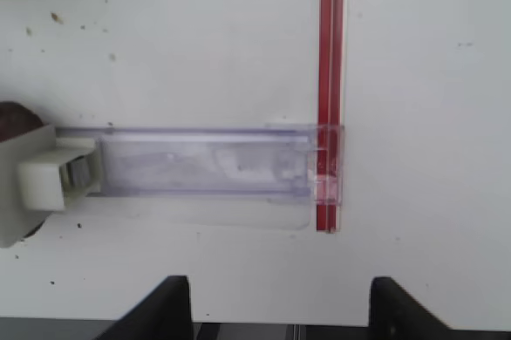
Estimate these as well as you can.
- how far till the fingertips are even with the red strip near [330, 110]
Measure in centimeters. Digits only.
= 10.0
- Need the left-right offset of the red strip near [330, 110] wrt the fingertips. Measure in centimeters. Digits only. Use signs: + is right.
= 2.4
